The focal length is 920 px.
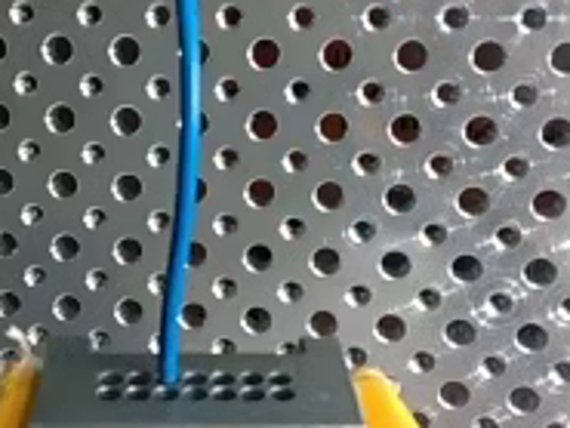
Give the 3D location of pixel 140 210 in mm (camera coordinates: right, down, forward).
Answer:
(-44, -1, 277)

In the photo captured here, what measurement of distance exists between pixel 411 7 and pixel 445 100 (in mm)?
28

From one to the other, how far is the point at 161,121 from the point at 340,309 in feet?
0.255

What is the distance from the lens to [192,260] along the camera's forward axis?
0.285m

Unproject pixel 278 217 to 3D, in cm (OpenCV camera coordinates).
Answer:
(-0.2, 0.1, 27.6)

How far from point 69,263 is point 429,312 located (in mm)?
111

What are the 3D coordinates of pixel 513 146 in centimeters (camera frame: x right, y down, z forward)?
(6.3, -1.8, 26.7)

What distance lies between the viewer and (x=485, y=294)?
0.914 ft

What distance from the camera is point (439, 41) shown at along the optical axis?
26.1 cm

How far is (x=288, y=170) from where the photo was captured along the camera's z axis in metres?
0.273

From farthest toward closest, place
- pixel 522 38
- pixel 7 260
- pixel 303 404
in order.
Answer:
pixel 7 260, pixel 522 38, pixel 303 404

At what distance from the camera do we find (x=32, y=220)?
28.2cm

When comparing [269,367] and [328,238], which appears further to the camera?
[328,238]

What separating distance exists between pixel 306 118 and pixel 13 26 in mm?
89

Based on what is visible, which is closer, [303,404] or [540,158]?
[303,404]

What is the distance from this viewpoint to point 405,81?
0.264m

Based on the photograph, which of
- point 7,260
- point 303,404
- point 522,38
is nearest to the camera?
point 303,404

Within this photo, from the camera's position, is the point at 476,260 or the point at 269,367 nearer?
the point at 269,367

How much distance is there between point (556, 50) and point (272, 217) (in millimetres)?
89

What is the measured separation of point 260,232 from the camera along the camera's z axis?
0.277 metres

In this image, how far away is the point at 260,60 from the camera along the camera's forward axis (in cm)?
27.0

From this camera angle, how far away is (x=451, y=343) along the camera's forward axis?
28.4 cm

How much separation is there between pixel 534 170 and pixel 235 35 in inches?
3.60
